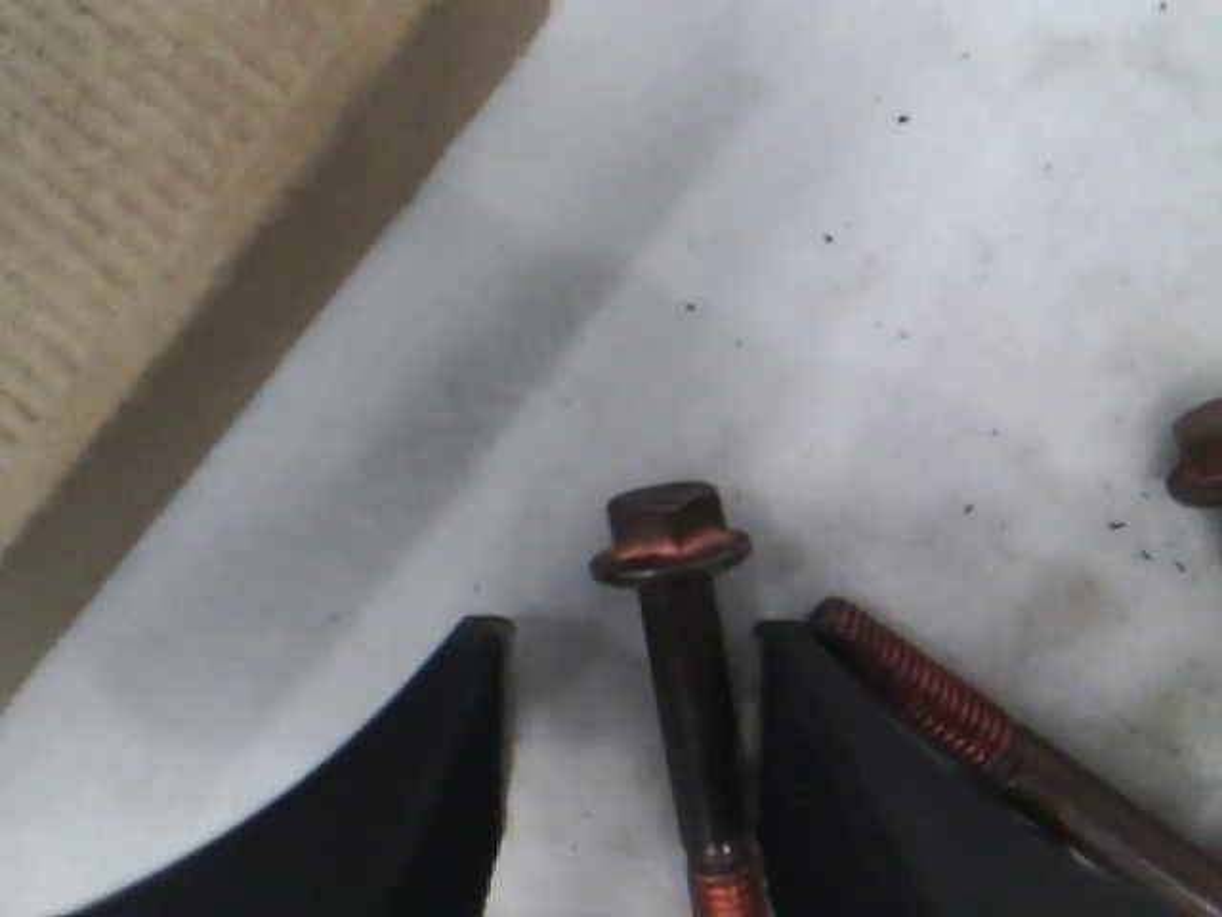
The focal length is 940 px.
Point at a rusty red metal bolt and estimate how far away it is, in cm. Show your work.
Pixel: (684, 631)
Edges: (668, 484), (683, 843)
Apparent span = √((683 − 668)² + (843 − 484)²) = 359 px
True span ≈ 4.6 cm
Depth = focal length × true span / apparent span = 940 × 4.6 / 359 = 12.0 cm
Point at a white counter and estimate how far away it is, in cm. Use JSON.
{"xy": [917, 285], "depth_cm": 12.7}
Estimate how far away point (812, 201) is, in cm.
12.7
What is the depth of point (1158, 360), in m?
0.128
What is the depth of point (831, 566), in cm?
12.8
